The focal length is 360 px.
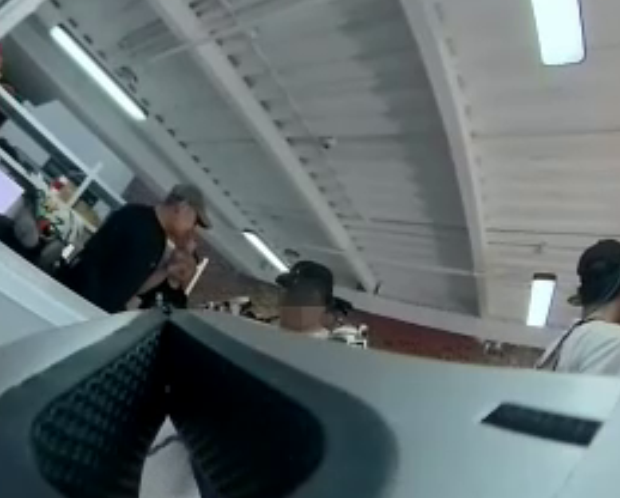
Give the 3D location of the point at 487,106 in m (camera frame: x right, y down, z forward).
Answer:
(1.154, -0.803, 2.216)

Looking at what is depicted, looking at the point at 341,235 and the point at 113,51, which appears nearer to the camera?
the point at 113,51

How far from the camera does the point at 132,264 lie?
1.517m

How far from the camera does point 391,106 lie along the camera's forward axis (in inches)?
98.05

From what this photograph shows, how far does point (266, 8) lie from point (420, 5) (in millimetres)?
1003

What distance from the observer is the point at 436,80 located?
187.1cm

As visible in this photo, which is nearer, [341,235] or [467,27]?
[467,27]

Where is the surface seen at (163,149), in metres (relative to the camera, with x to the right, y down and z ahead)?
(-1.707, -1.144, 3.971)

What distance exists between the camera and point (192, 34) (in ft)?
7.007

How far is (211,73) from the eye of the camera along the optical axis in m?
2.404

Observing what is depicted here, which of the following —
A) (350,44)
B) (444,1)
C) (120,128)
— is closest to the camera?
(444,1)

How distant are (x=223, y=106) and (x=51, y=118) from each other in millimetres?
2414

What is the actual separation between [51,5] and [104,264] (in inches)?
115.78

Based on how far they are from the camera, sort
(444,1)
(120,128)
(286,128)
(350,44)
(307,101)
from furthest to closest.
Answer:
(120,128) > (286,128) > (307,101) > (350,44) > (444,1)

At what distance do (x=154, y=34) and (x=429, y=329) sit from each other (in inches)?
182.11

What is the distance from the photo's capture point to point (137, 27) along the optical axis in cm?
237.4

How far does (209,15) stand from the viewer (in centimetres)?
210.2

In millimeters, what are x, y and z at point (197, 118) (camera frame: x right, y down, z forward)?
(-1119, -1327, 3452)

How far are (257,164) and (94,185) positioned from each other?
5.899 ft

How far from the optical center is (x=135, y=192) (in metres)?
4.471

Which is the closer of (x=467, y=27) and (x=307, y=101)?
(x=467, y=27)

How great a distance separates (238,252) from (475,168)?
11.275ft

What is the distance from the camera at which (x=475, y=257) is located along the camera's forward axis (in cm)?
355.5
